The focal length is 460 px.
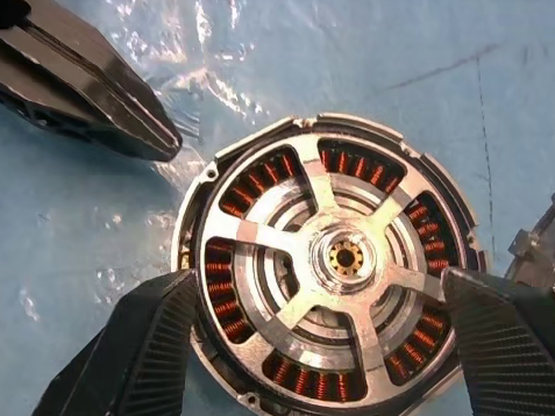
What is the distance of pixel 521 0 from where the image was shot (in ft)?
0.782

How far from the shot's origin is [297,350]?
12.7 cm

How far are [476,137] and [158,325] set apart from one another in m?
0.177

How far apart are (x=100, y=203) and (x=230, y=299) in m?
0.062

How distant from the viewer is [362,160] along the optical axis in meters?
0.141

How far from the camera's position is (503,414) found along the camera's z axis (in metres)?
0.080

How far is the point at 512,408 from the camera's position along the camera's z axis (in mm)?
77

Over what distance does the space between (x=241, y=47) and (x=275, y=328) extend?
0.123 m

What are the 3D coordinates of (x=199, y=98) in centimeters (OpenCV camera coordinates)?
(-3.1, -4.3, 18.3)

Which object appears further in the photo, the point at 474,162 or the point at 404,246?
the point at 474,162

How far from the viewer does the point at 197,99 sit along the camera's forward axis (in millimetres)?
182

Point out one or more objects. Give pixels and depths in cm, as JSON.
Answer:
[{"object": "spoked rotor", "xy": [335, 264], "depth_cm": 12.9}]

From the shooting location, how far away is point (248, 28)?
7.84 inches

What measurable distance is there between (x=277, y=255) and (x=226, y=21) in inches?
4.57

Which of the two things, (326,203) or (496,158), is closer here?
(326,203)

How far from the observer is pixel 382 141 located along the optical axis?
143 mm

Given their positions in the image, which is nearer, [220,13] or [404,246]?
[404,246]

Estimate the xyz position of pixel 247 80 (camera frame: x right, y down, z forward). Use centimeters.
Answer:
(-1.2, -5.2, 19.1)
